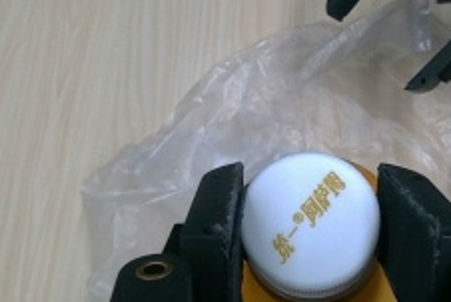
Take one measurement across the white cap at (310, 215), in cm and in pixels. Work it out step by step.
Real size ≈ 3.1 cm
Endpoints: (310, 153), (310, 301)
Size in pixels = 301 - 153 = 148 px
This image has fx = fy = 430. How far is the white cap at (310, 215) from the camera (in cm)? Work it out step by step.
Depth = focal length · real size / size in pixels = 430 · 3.1 / 148 = 9.0 cm
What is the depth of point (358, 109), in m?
0.356
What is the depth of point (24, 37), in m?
0.413
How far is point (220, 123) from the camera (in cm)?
35.9
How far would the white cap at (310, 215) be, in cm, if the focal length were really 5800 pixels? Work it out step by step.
Depth = focal length · real size / size in pixels = 5800 · 3.1 / 148 = 121.5 cm
